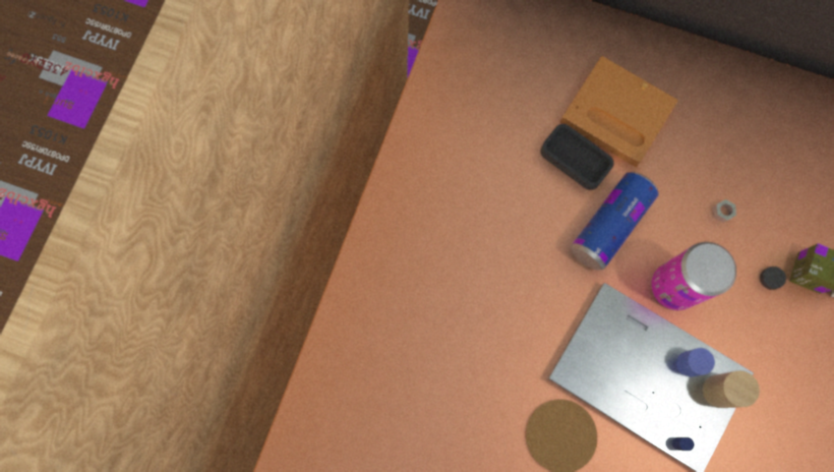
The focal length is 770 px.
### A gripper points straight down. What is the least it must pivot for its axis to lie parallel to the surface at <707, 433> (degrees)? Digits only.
90

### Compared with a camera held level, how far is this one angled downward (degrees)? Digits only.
76

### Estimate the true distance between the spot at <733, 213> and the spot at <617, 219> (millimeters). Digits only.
176

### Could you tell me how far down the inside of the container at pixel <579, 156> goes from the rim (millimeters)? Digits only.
15

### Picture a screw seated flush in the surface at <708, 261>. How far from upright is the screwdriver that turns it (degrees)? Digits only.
0

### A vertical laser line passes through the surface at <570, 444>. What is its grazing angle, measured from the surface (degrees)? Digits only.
90

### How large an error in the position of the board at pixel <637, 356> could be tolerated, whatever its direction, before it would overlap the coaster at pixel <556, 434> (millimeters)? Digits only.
6

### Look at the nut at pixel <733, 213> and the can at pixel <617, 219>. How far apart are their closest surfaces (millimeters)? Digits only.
85

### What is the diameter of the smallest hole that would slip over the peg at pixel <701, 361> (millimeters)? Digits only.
33

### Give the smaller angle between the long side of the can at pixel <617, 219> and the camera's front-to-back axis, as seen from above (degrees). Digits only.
33

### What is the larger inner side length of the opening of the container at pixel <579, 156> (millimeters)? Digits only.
86

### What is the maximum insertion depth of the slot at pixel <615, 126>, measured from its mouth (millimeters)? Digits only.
8

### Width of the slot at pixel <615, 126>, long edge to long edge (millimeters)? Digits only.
23

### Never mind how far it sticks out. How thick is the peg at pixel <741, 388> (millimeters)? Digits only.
43

